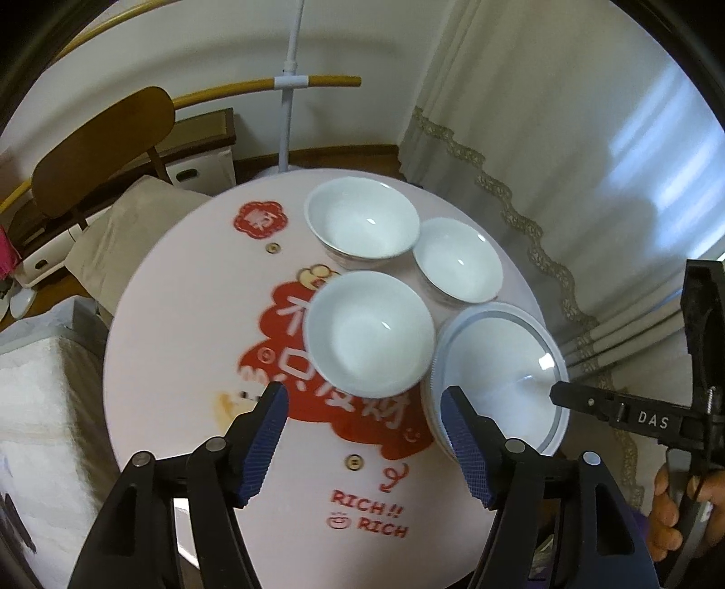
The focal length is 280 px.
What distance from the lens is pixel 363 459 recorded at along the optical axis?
10.58 inches

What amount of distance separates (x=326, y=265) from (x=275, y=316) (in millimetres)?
102

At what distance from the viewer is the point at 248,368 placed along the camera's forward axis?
28.8 centimetres

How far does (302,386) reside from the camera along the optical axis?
29.4 cm

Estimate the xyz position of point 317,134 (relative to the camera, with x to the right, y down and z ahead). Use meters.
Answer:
(-0.245, -1.028, 1.363)

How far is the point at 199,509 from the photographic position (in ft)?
0.168

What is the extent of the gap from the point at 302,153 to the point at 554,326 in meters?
1.544

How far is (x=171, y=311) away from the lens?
0.289 m

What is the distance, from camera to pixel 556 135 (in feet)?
2.017

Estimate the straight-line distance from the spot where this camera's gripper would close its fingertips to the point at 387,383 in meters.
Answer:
0.169

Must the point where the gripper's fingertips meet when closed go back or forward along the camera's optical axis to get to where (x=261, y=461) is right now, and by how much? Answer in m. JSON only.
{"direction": "back", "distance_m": 0.048}

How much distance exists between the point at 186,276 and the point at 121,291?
41.7cm

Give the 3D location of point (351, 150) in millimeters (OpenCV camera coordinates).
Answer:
(-61, -1025, 1553)

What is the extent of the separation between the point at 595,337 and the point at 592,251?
278 mm

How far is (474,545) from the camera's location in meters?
0.229

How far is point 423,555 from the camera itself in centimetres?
22.0

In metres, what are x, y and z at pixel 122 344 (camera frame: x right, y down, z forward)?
(-0.289, 0.033, 0.255)

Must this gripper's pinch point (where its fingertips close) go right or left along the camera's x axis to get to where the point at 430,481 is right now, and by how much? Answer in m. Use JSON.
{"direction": "right", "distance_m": 0.076}

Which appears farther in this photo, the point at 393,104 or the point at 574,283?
the point at 393,104

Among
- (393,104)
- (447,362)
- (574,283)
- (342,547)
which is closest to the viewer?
(342,547)

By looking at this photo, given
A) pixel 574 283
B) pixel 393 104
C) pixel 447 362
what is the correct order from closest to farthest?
pixel 447 362 < pixel 574 283 < pixel 393 104

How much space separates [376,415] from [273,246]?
0.253m

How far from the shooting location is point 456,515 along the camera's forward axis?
0.813 ft

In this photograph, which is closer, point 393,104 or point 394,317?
point 394,317

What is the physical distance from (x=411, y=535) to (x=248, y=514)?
6.62 inches

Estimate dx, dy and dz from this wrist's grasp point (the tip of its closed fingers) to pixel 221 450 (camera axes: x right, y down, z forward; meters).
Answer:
(-0.043, 0.006, -0.057)
